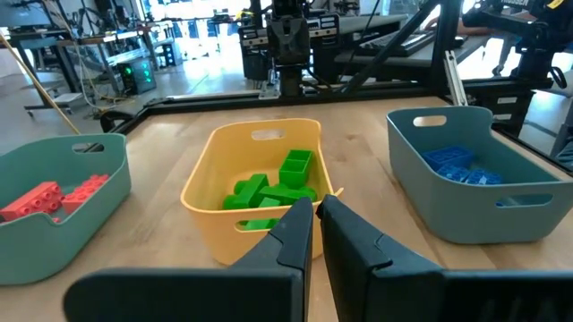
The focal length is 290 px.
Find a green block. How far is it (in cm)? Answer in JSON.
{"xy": [295, 168], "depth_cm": 37.6}
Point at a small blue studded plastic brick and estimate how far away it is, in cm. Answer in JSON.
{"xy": [480, 177], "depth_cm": 35.0}
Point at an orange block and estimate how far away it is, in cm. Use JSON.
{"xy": [42, 198], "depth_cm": 35.3}
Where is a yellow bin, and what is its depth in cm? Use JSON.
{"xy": [249, 146], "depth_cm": 41.5}
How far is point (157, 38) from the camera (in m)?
4.944
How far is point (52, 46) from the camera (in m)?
3.915
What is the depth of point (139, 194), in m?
0.409
